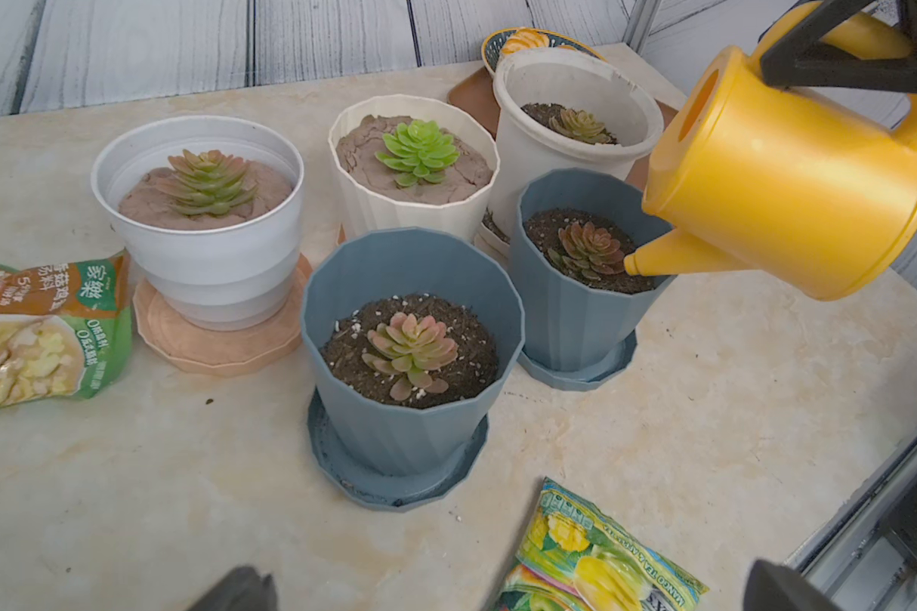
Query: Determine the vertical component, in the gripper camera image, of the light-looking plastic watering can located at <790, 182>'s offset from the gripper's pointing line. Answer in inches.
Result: 0.8 inches up
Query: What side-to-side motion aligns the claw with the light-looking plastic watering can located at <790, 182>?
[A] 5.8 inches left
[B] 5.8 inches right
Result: B
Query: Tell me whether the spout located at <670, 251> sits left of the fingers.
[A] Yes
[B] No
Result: B
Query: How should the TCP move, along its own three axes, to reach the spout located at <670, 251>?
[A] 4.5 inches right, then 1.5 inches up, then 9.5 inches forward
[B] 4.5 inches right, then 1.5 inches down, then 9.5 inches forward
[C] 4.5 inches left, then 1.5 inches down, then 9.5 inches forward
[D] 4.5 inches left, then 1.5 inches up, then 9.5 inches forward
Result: B
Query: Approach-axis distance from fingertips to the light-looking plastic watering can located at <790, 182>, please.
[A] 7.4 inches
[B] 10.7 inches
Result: A
